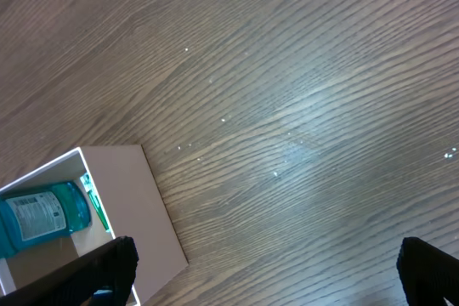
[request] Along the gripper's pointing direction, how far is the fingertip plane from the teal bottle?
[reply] approx. 22.0 centimetres
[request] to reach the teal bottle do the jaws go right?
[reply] nope
